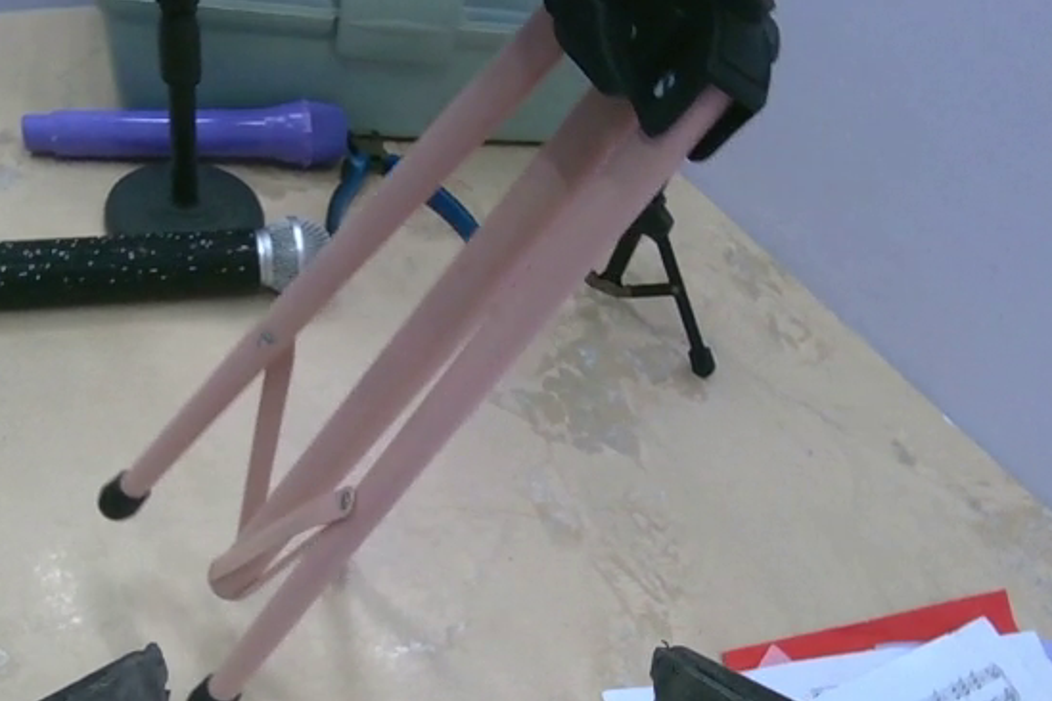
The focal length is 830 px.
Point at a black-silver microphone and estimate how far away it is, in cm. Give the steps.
Position in the image: (236, 263)
Opposite edges: (134, 237), (139, 302)
Size in the image = √((139 − 134)² + (302 − 237)²) = 65 px
True size ≈ 4.0 cm
Depth = focal length × true size / size in the image = 830 × 4.0 / 65 = 51.1 cm
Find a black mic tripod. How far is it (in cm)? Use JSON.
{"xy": [179, 196], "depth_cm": 57.0}
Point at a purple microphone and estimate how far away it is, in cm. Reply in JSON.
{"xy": [292, 135], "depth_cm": 62.3}
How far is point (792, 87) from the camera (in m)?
0.659
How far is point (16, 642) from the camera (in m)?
0.394
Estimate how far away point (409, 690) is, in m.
0.416
